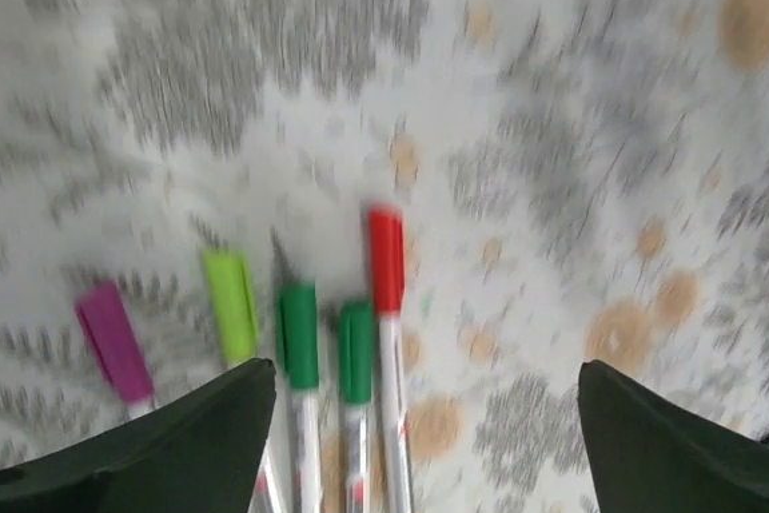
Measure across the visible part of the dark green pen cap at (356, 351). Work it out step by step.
Actual span: about 4.1 cm
Endpoints: (356, 301), (356, 404)
Span in the image = 404 - 301 = 103 px
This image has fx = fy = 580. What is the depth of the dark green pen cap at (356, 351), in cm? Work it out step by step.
Distance = focal length * actual span / span in the image = 580 * 4.1 / 103 = 23.1 cm
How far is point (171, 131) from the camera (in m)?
0.191
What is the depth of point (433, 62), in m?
0.223
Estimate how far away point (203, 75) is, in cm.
19.2
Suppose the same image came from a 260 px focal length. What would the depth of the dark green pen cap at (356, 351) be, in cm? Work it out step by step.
Distance = focal length * actual span / span in the image = 260 * 4.1 / 103 = 10.3 cm
